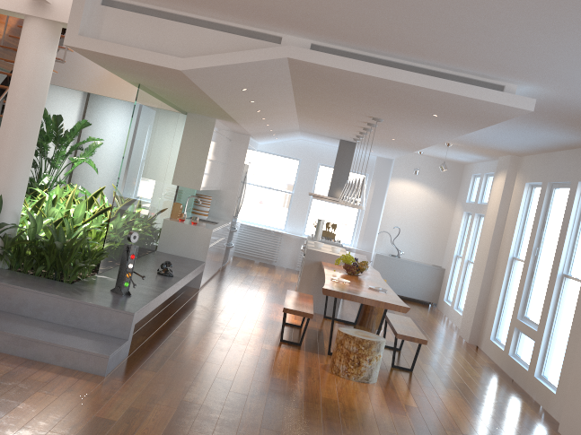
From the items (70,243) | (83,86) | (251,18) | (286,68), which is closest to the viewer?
(251,18)

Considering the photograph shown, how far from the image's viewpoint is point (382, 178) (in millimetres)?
15525

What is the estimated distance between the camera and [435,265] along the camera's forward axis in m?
14.9

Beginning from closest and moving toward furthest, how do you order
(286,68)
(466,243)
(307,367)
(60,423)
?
(60,423), (286,68), (307,367), (466,243)

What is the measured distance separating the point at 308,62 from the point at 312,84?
1.20 m

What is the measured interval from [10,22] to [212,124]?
2.84 meters

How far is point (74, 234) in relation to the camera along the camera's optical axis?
301 inches

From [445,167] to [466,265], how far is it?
95.6 inches

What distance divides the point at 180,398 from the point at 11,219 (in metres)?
2.52

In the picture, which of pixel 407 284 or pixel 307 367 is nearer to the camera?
pixel 307 367

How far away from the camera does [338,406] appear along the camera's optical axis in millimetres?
6350

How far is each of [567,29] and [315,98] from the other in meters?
4.07

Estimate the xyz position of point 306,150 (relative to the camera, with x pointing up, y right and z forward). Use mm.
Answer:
(1326, 317, 15629)

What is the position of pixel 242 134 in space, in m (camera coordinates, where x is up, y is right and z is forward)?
(1.38, -0.79, 13.12)

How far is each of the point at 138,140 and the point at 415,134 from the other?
329 centimetres

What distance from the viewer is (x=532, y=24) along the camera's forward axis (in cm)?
405

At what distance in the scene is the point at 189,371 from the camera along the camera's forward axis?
6.38 m

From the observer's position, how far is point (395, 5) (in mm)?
4278

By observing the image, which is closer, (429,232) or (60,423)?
(60,423)

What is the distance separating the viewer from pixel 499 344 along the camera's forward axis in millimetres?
10282

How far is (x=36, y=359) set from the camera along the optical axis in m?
5.73

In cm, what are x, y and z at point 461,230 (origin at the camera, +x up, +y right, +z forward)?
(-24, 303, 1418)

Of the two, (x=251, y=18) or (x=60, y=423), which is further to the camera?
(x=251, y=18)
